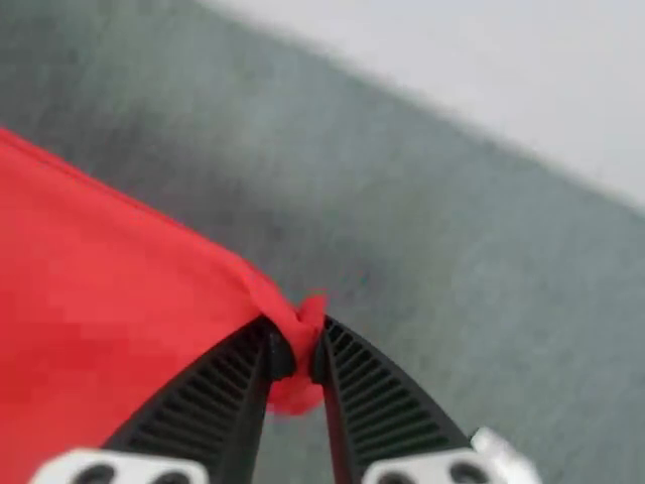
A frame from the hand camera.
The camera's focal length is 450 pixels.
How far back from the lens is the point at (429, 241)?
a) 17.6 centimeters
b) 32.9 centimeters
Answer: b
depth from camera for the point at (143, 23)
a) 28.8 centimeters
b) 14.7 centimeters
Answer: a
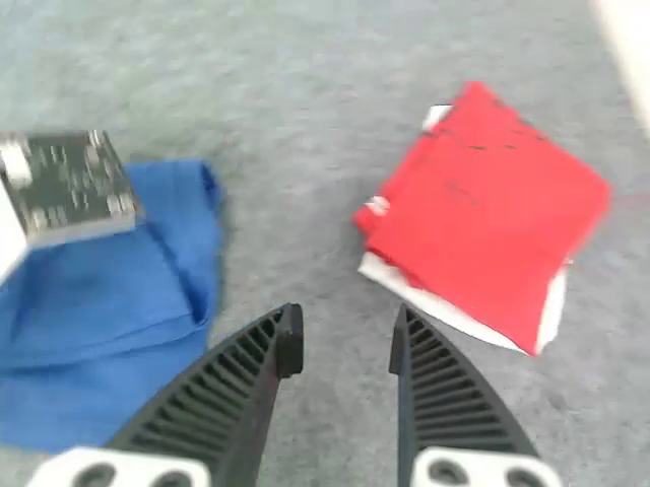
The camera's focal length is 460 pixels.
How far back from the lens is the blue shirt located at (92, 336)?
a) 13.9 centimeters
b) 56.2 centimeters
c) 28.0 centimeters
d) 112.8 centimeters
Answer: c
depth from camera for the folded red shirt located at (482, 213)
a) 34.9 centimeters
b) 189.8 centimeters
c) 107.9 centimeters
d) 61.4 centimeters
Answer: a
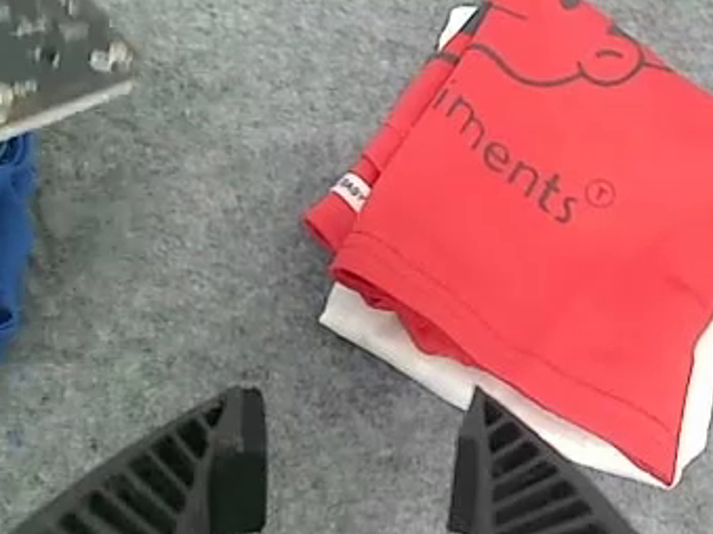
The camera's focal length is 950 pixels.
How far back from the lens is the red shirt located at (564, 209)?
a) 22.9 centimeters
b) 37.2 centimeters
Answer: b
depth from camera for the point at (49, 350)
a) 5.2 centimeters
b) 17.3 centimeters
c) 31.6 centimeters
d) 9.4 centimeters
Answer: c
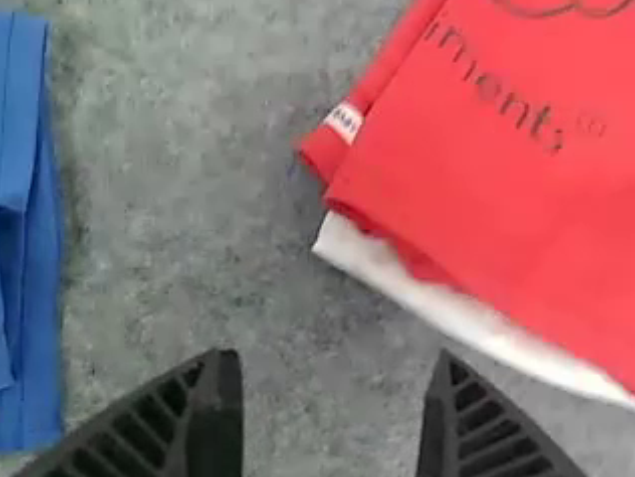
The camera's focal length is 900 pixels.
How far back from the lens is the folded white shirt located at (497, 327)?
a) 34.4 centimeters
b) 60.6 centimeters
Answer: a
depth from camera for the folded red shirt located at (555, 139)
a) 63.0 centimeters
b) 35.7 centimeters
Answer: b
